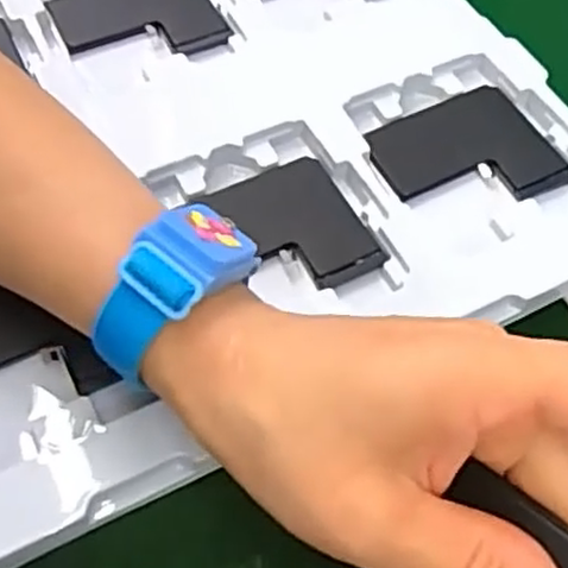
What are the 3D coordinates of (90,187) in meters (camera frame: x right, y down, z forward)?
(-0.061, -0.031, 0.247)

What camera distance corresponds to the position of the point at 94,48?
0.371 metres

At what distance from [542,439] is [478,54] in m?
0.233

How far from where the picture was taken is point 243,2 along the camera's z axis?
0.390 m

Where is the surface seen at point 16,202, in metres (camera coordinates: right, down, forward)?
(-0.084, -0.026, 0.242)

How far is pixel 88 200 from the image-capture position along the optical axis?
0.244 metres

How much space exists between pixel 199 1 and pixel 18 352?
20.3 centimetres

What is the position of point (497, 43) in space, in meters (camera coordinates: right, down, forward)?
(0.105, -0.120, 0.389)

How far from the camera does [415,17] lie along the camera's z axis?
0.394 metres

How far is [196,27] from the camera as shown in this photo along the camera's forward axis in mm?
381

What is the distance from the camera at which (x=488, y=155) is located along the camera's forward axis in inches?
14.18

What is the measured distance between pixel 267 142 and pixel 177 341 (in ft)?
0.484

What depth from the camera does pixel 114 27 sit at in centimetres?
37.6

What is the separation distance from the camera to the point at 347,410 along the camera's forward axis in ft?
0.658

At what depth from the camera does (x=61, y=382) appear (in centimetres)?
29.4

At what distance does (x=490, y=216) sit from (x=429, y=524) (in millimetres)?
178

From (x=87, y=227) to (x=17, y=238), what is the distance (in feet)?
0.081
